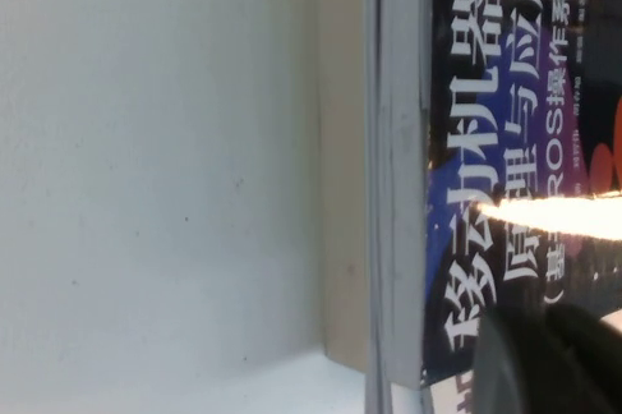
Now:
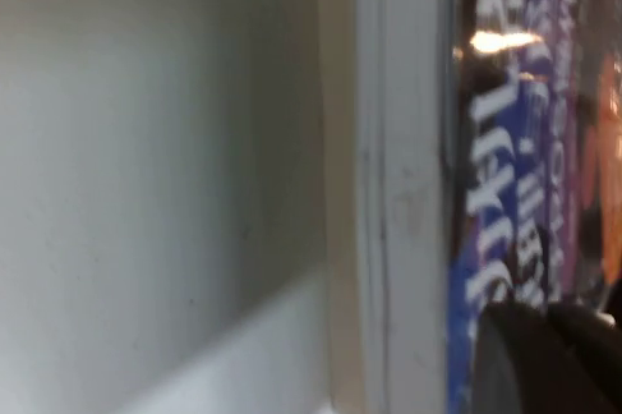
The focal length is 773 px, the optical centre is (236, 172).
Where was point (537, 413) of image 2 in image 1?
on the gripper
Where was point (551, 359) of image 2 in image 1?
on the gripper
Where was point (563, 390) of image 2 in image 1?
on the gripper
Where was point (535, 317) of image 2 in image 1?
on the gripper
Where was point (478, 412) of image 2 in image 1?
on the gripper
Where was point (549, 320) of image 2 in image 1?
on the gripper
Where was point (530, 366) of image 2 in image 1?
on the gripper
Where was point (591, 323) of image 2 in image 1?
on the gripper
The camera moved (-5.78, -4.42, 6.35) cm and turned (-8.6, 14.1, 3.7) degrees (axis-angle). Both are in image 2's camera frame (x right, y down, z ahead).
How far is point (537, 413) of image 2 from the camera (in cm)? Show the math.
Match in image 1: it moves with the camera, so can't triangulate
Depth ≈ 8.2 cm
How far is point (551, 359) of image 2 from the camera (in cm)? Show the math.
Match in image 1: it moves with the camera, so can't triangulate
Depth ≈ 9.3 cm
